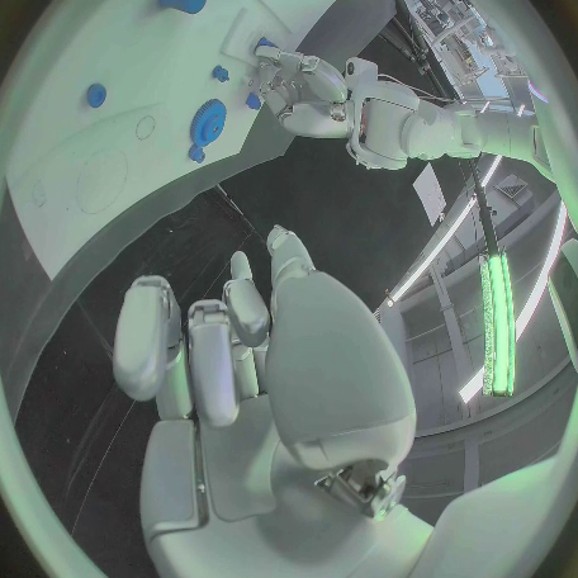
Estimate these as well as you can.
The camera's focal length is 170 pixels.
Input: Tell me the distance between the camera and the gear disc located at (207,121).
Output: Approximately 6.8 inches
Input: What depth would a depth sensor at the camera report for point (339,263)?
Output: Approximately 42.9 inches
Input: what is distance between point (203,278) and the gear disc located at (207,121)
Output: Approximately 27.7 inches
